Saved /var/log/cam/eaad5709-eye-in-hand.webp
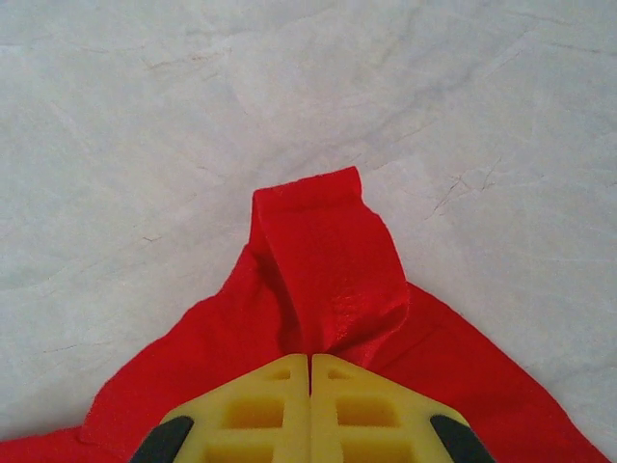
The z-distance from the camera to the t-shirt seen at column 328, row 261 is 11.7 centimeters.
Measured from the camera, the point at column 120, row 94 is 23.8 centimeters away.
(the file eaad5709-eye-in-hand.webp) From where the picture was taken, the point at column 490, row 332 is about 19.9 centimeters away.
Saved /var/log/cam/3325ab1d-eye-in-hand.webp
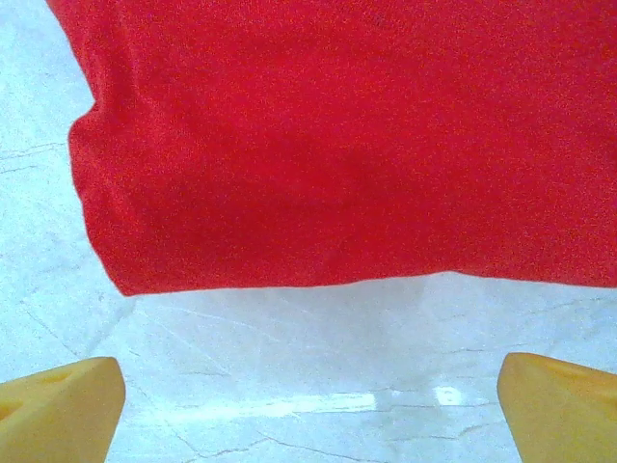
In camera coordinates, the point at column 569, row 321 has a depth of 16.7 centimeters.
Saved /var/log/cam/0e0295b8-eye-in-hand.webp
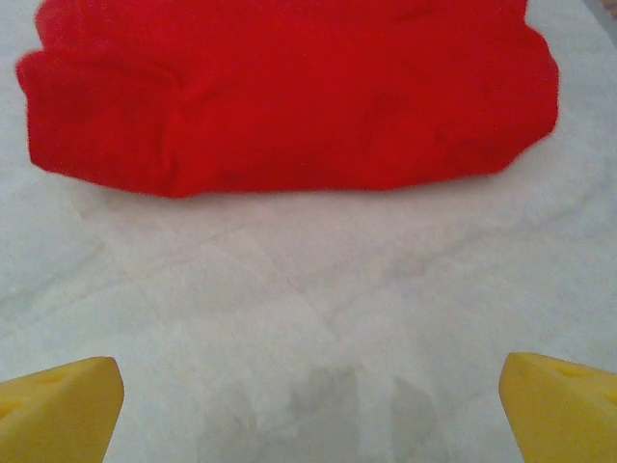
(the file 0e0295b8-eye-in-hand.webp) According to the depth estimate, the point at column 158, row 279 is 18.1 centimeters from the camera.
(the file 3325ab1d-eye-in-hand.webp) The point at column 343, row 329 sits 17.3 centimeters from the camera.
